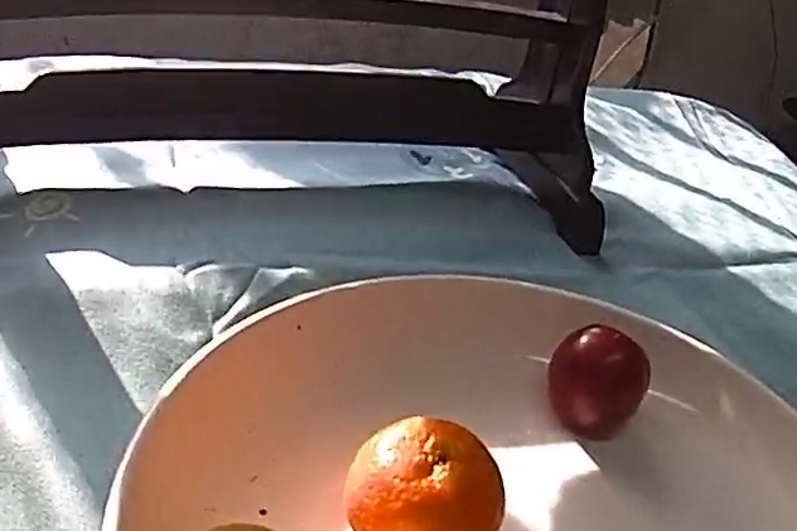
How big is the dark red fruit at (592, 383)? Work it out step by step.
Physical span: about 4.1 cm
Edge pixels: (560, 422), (631, 338)
Apparent span = sqrt((631 - 560)^2 + (422 - 338)^2) = 110 px
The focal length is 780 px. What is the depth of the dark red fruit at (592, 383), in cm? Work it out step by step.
Distance from the camera = focal length * physical span / apparent span = 780 * 4.1 / 110 = 29.1 cm
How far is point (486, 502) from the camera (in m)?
0.209
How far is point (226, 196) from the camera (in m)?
0.389
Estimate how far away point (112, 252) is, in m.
0.328
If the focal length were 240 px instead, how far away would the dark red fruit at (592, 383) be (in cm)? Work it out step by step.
Distance from the camera = focal length * physical span / apparent span = 240 * 4.1 / 110 = 8.9 cm
